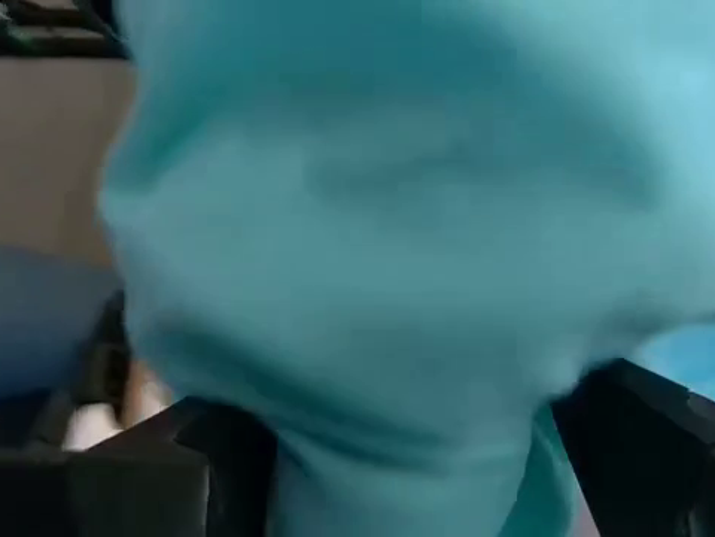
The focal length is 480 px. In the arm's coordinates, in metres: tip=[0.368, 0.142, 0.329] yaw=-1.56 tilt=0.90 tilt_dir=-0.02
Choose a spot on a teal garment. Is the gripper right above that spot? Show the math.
Teal garment: pixel (404, 433)
Going straight down, the gripper lands at: (424, 353)
Offset right in the picture ≈ -0.007 m
Offset up in the picture ≈ -0.024 m
Picture right, in the arm's axes = (cos(yaw), sin(yaw)) = (cos(-1.56), sin(-1.56)) = (0.011, -1.000)
Picture up, in the arm's axes = (-sin(yaw), cos(yaw)) = (1.000, 0.011)
Move = offset right × picture right + offset up × picture up = -0.007 × (0.011, -1.000) + (-0.024) × (1.000, 0.011) = (-0.024, 0.007) m
Target = tip + move = (0.368, 0.142) + (-0.024, 0.007) = (0.344, 0.149) m
Distance to move = √((-0.024)² + 0.007²) = 0.025 m
Lined up (within 0.02 m)? 0.025 ≥ 0.02, so no
